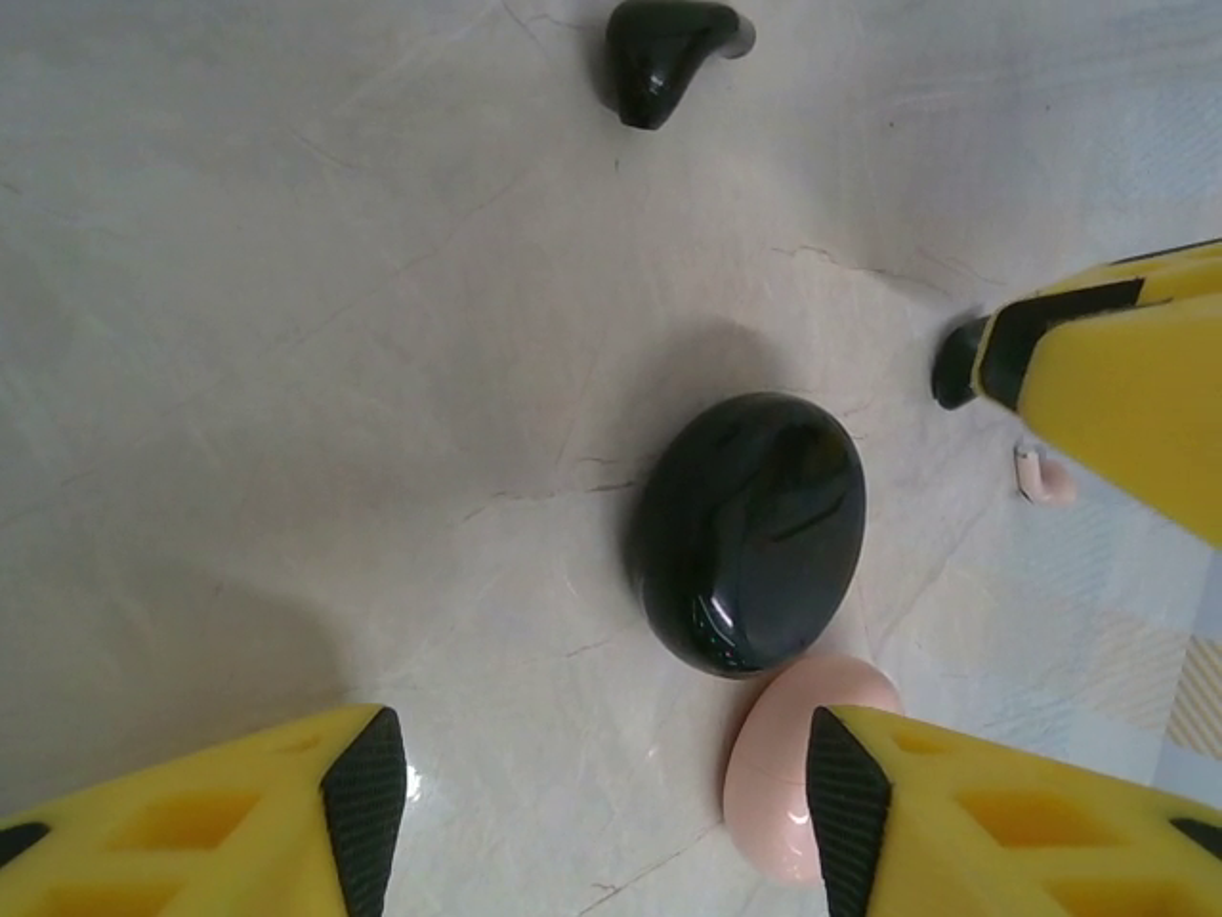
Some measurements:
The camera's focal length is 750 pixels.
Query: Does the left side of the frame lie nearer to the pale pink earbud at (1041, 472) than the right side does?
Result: no
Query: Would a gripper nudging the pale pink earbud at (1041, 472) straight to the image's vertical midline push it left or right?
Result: left
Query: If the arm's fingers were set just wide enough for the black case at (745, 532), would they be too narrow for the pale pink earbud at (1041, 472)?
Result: no
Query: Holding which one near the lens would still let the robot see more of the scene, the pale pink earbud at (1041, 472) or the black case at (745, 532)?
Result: the pale pink earbud
